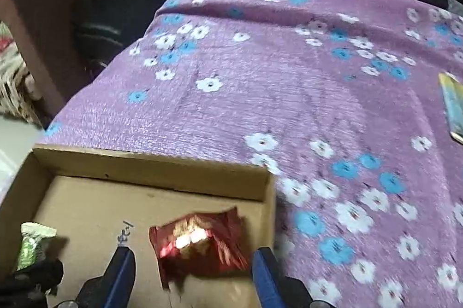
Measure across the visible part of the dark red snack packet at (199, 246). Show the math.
Real size: about 5.2 cm
Edges: (156, 257), (242, 236)
Size in the image = sqrt((242 - 156)^2 + (257 - 236)^2) = 89 px
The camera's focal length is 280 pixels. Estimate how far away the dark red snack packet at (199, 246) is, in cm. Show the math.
Distance = focal length * real size / size in the image = 280 * 5.2 / 89 = 16.4 cm
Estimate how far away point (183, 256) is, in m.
0.16
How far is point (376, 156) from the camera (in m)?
0.20
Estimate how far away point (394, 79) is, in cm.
24.4
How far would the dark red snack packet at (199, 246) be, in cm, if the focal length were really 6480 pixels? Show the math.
Distance = focal length * real size / size in the image = 6480 * 5.2 / 89 = 378.6 cm
